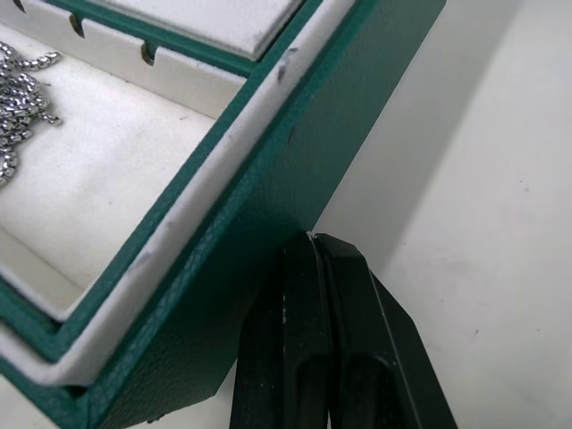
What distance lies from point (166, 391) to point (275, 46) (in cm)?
7.2

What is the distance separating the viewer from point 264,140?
65 millimetres

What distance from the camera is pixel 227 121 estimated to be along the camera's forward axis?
6.1cm

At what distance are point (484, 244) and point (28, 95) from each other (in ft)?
0.56

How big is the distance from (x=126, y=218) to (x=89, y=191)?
0.060 feet

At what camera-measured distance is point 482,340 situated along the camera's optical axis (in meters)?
0.09

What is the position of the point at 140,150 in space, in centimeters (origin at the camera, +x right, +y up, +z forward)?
(-5.0, 2.2, 12.1)

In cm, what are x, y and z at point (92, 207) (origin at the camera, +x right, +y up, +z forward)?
(-6.6, 0.2, 11.8)

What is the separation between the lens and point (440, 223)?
10.7 cm

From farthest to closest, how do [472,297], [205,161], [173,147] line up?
1. [173,147]
2. [472,297]
3. [205,161]

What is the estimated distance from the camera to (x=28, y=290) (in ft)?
0.22

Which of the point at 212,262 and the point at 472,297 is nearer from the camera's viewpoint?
the point at 212,262

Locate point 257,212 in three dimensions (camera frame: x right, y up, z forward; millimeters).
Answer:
(-5, 0, 69)

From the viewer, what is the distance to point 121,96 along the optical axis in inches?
5.10

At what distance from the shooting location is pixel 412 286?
0.10 m

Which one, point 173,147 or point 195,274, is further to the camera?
point 173,147

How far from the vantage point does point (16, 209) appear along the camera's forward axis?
12.1 cm

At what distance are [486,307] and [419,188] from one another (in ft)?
0.13

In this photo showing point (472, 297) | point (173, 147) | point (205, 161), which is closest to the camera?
point (205, 161)

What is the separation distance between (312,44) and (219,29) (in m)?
0.03

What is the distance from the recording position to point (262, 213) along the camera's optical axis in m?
0.07

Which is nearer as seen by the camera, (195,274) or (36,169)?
(195,274)
